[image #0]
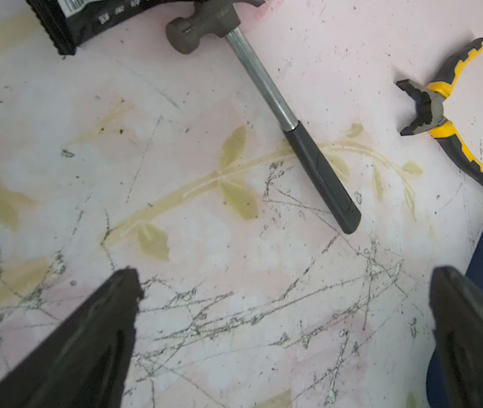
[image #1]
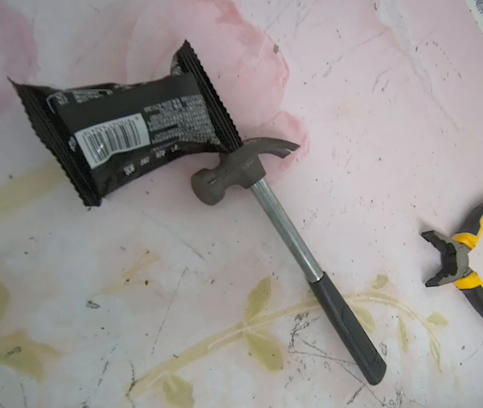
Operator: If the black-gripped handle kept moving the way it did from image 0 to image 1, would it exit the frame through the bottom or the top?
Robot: the bottom
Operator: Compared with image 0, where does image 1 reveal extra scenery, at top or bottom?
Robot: top
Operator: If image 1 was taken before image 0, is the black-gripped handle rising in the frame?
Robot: yes
